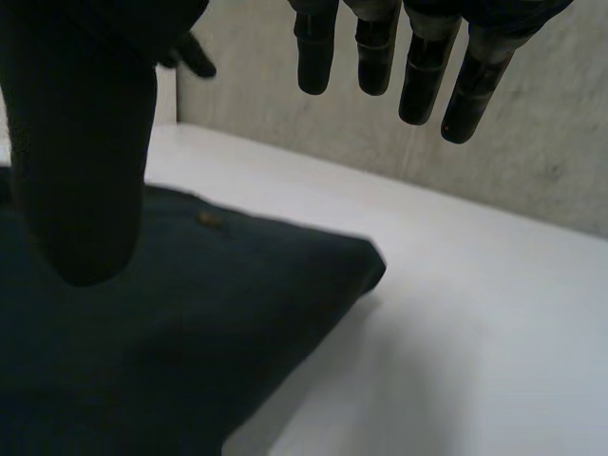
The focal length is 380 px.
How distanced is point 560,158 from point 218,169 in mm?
495

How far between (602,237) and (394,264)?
351mm

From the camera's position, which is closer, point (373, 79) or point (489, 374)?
point (489, 374)

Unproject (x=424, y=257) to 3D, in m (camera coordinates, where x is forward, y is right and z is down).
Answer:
(0.394, 0.130, 0.035)

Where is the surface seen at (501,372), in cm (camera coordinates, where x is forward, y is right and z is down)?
(25.4, 13.7, 10.2)

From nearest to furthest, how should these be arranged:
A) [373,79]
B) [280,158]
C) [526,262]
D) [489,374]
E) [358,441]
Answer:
1. [358,441]
2. [489,374]
3. [373,79]
4. [526,262]
5. [280,158]

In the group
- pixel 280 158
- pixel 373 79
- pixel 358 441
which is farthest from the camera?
pixel 280 158

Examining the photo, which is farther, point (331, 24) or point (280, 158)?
point (280, 158)

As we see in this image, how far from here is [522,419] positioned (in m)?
0.221

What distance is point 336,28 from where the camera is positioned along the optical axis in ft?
2.081

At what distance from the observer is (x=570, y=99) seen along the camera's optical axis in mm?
487

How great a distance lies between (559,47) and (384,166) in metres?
0.288

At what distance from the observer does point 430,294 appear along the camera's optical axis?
330 mm

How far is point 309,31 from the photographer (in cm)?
27.0

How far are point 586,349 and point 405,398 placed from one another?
6.87 inches

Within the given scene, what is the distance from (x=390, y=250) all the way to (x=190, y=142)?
491mm

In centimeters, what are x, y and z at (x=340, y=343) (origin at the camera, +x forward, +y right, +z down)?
(25.9, 2.8, 8.2)

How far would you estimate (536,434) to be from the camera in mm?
211

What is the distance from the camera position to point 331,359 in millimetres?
246

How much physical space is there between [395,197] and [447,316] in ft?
0.943

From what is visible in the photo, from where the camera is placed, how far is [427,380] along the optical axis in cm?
23.9

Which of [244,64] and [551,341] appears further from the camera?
[244,64]

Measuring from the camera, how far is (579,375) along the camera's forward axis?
0.262 metres
